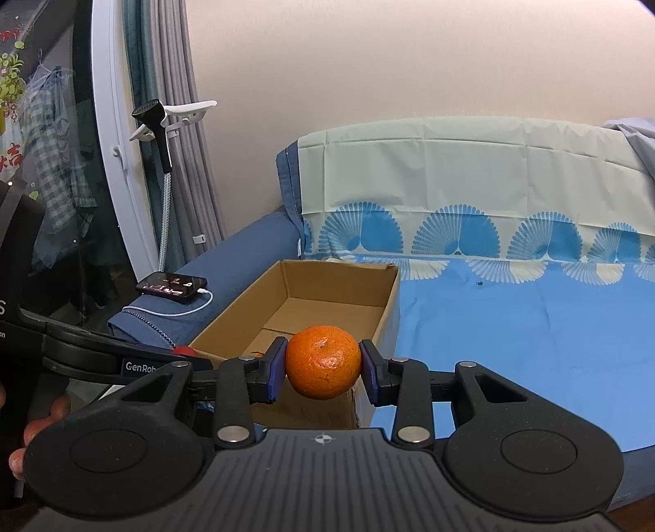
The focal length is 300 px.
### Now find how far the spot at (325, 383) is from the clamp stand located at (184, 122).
1.042 meters

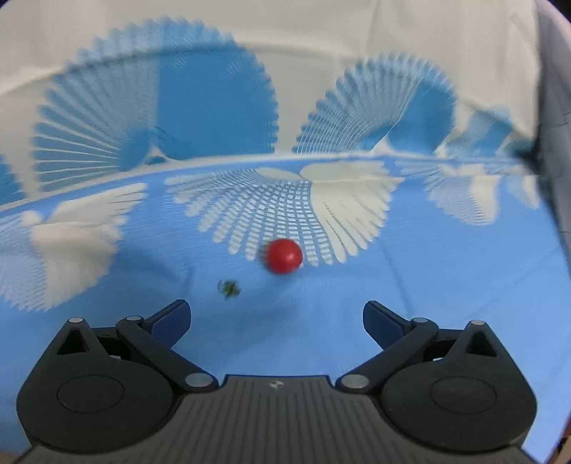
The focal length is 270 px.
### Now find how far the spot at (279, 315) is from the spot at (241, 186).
0.134 meters

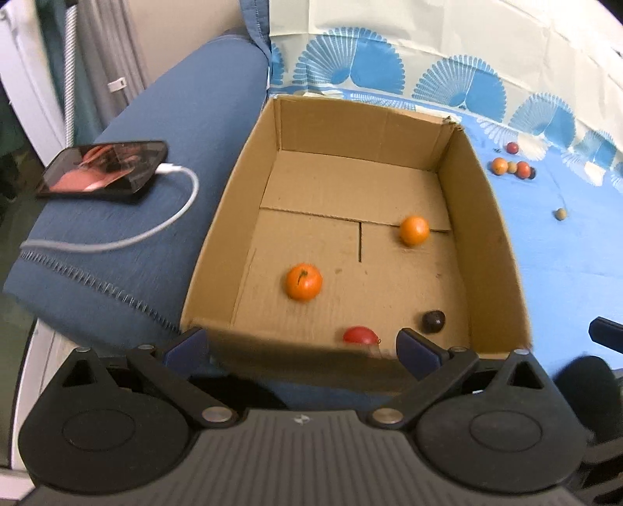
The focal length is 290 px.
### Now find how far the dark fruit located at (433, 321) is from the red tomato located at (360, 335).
0.085 meters

